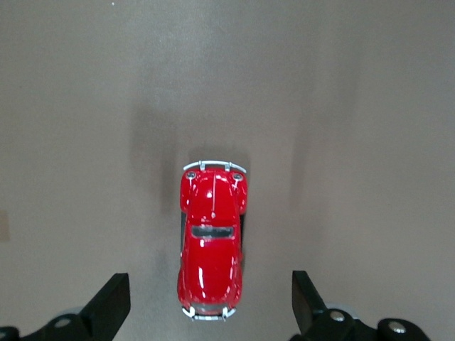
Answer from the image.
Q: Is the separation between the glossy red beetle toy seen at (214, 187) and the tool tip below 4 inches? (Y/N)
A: Y
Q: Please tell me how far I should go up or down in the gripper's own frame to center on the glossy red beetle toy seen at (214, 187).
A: 2.0 inches up
